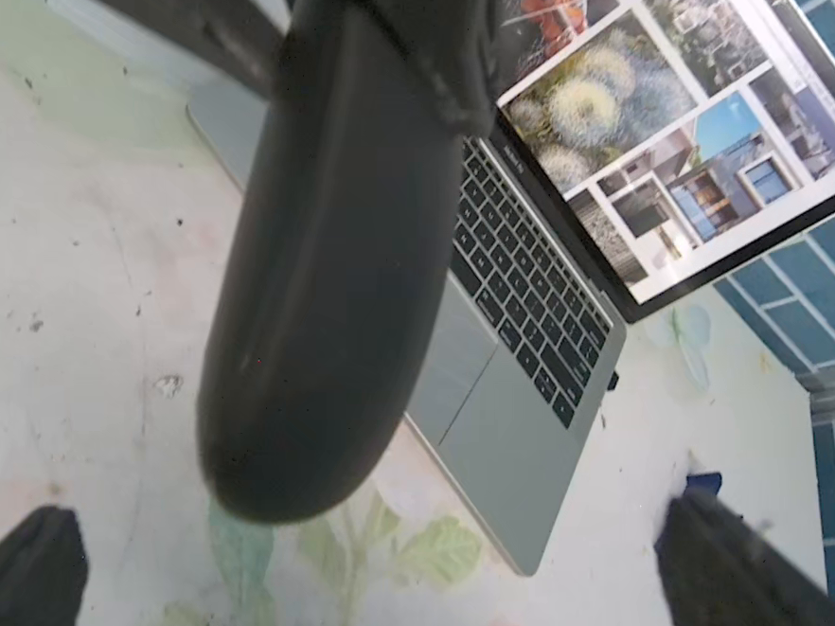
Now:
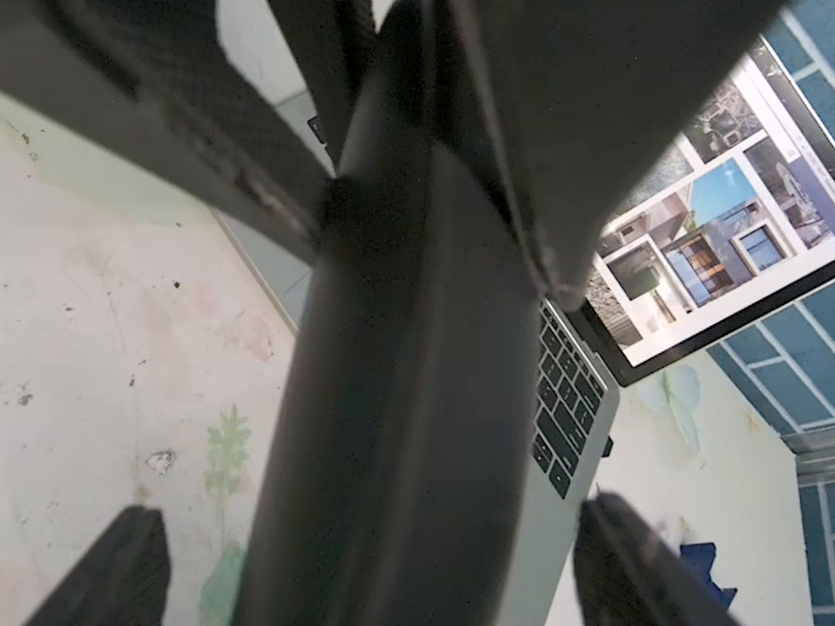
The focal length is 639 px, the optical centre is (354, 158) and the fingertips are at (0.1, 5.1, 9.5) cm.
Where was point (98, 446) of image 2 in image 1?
[108, 370]
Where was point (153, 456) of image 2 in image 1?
[161, 379]
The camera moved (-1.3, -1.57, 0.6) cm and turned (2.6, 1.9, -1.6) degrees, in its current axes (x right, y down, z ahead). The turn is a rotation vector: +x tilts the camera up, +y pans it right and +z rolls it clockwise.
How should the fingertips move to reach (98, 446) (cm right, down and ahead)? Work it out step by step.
Same point in image 1: (108, 370)
Lens distortion: small, but non-square pixels can throw off triangulation
Depth by eye ≈ 26.1 cm
Right of the camera ≈ -10.5 cm
Down from the camera ≈ 11.0 cm
From the fingertips = (right, down, depth) − fingertips = (-10.5, 11.0, 26.1) − (0.1, 5.1, 9.5) = (-10.6, 5.9, 16.6) cm
Between the fingers? no
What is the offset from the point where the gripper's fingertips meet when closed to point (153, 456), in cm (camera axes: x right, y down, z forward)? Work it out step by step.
Same point in image 1: (161, 379)
Lens distortion: small, but non-square pixels can throw off triangulation
Depth by eye ≈ 27.0 cm
Right of the camera ≈ -8.5 cm
Down from the camera ≈ 11.7 cm
From the fingertips = (right, down, depth) − fingertips = (-8.5, 11.7, 27.0) − (0.1, 5.1, 9.5) = (-8.6, 6.6, 17.5) cm
Between the fingers? no
